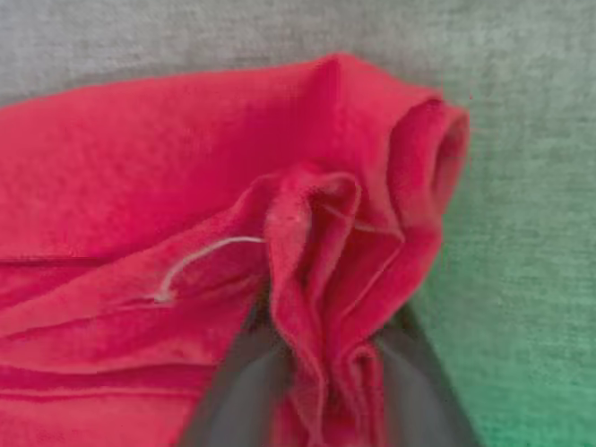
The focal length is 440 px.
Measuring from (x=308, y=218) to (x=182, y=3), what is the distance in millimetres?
52

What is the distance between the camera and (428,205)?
75 millimetres

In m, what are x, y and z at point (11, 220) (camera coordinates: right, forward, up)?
(-0.060, 0.096, 0.001)

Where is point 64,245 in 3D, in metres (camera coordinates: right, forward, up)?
(-0.049, 0.095, -0.005)

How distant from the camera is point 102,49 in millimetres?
97

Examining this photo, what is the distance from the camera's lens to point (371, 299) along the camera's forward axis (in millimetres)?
78

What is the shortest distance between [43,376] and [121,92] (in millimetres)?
69

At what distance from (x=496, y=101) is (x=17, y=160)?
9.5cm

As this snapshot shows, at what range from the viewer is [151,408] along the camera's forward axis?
3.89 inches

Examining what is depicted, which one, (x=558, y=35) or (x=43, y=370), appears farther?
(x=43, y=370)

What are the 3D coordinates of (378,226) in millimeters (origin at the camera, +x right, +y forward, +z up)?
(14, 79, 0)

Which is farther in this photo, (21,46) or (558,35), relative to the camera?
(21,46)

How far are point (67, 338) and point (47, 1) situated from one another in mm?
75

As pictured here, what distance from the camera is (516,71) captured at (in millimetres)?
77

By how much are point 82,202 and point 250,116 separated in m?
0.040

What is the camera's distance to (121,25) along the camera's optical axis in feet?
0.313

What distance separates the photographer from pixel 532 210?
8.0 centimetres

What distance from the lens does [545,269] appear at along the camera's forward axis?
0.265ft

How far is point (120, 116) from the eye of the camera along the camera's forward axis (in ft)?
0.284
